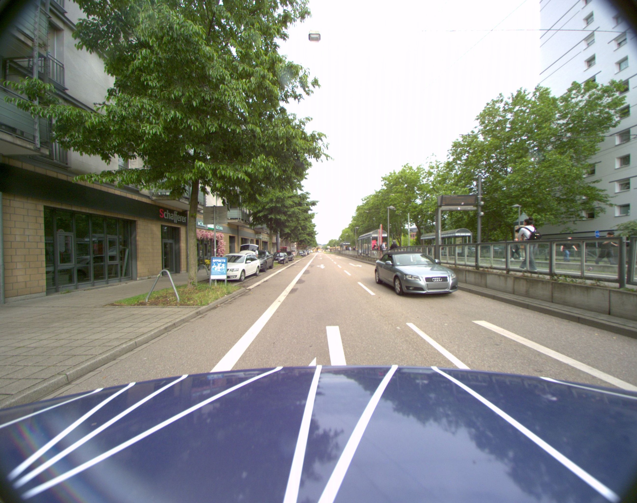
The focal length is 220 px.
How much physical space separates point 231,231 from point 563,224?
44231 mm

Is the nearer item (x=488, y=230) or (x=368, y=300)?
(x=368, y=300)

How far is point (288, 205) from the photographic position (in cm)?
2022

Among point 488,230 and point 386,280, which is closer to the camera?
point 386,280

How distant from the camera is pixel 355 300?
24.3 ft

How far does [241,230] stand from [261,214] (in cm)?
561

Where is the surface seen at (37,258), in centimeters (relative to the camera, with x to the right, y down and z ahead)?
(-894, 14, 709)

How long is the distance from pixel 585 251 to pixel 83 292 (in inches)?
605

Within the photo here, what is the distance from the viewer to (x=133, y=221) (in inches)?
424

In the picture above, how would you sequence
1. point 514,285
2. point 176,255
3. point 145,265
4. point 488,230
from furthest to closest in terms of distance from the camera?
point 488,230 > point 176,255 > point 145,265 > point 514,285

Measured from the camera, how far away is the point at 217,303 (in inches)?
278

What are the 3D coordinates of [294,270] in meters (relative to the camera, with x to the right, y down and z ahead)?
(-2.13, 1.38, 18.89)

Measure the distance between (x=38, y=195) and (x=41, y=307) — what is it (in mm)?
3548

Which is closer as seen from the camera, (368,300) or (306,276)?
(368,300)

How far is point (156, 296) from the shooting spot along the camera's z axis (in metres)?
7.92

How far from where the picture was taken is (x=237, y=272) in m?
11.4

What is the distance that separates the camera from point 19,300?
666 cm

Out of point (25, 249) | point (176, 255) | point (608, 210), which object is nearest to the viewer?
point (25, 249)

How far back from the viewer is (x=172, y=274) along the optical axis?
46.3 feet

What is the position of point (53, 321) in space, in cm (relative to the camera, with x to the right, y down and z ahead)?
(-623, 158, 522)

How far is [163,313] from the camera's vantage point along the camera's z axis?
5.95 meters

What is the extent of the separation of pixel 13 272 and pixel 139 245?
15.4 ft

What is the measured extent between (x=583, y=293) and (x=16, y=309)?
13888 mm
